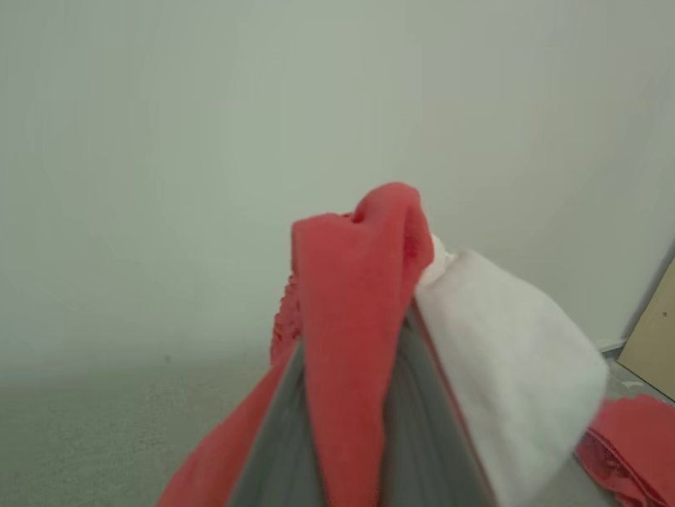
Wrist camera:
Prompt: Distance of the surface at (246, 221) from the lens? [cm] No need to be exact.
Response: I'd estimate 50 cm.

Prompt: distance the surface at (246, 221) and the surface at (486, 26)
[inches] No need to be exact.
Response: My estimate is 16 in.

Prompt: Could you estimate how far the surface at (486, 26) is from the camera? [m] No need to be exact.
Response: I'd say 0.53 m.

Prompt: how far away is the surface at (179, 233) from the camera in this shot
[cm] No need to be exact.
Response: Roughly 47 cm.

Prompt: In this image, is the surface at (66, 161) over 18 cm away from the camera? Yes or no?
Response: Yes

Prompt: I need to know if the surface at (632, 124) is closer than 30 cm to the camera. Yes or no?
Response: No

